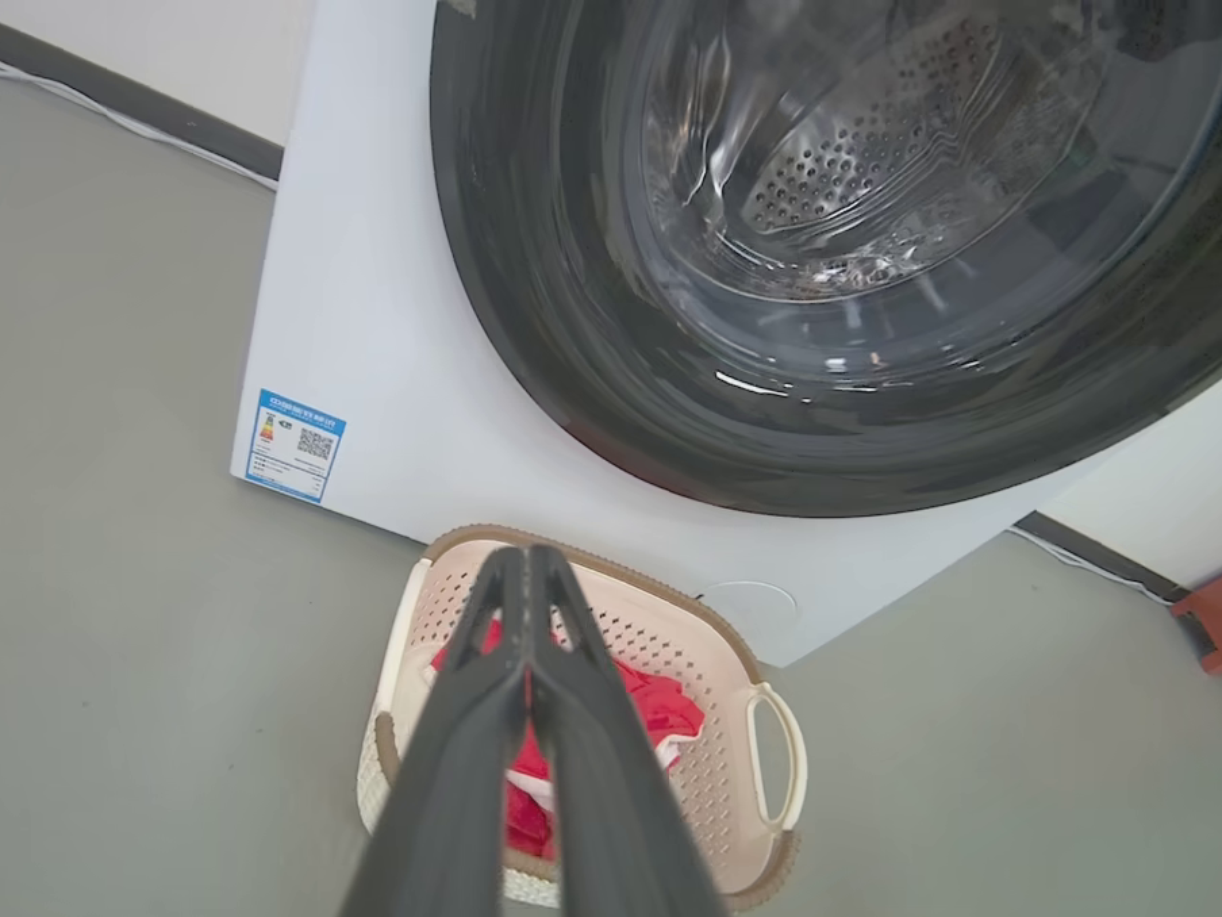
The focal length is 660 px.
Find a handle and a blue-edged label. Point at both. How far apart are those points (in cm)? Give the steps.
Handle: at (783, 823), depth ≈ 44.7 cm
Blue-edged label: at (296, 437), depth ≈ 54.9 cm
Gap in the image plane ≈ 45.5 cm
Depth gap = 54.9 − 44.7 = 10.2 cm
Total distance = √(gap in the image plane² + depth gap²) = √(45.5² + 10.2²) = 46.6 cm
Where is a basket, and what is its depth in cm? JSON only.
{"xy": [675, 640], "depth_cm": 56.8}
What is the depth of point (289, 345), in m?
0.483
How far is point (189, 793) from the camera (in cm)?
44.8
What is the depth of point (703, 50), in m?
0.348
